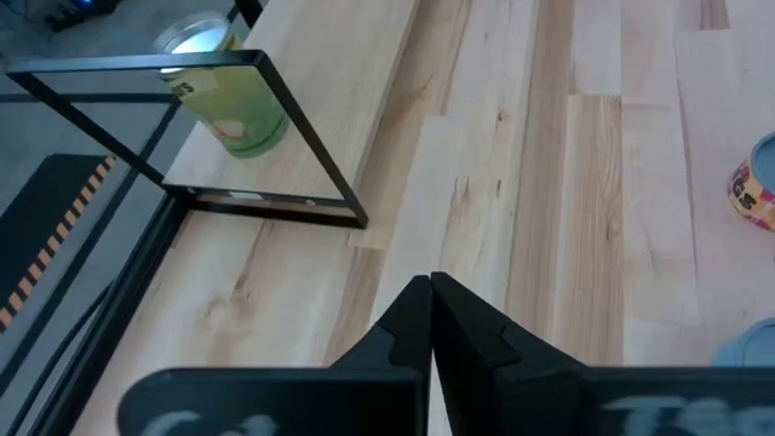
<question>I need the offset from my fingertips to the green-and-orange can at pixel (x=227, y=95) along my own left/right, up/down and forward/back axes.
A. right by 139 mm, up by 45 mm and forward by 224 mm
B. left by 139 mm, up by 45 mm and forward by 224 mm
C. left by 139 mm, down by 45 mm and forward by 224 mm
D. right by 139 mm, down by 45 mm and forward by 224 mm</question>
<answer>B</answer>
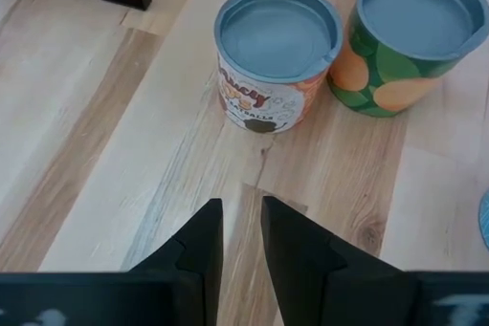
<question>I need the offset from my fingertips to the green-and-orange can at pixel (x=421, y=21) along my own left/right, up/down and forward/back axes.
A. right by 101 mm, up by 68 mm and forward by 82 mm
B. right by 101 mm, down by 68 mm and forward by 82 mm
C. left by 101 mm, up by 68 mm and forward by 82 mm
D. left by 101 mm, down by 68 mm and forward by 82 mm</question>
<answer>A</answer>
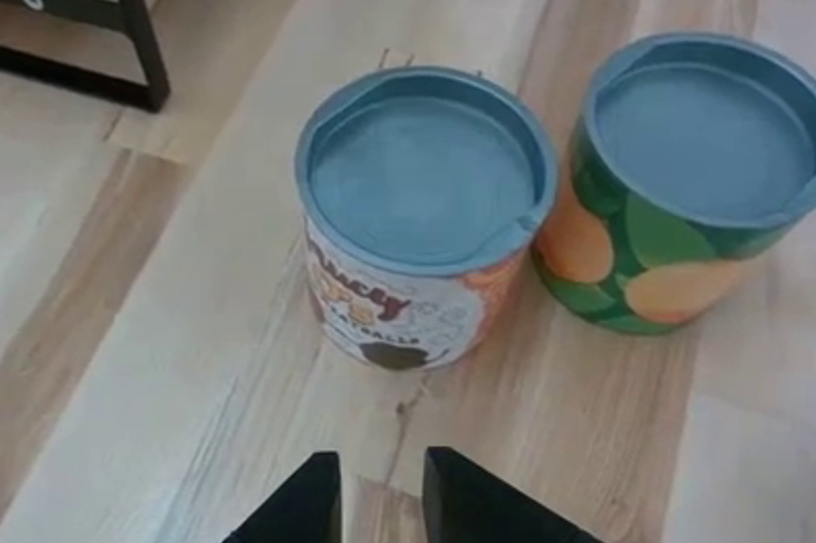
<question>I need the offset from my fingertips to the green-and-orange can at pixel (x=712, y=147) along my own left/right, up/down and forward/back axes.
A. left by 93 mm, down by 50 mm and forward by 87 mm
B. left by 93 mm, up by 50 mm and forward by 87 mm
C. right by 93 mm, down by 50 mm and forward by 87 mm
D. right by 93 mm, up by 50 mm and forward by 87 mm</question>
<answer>D</answer>
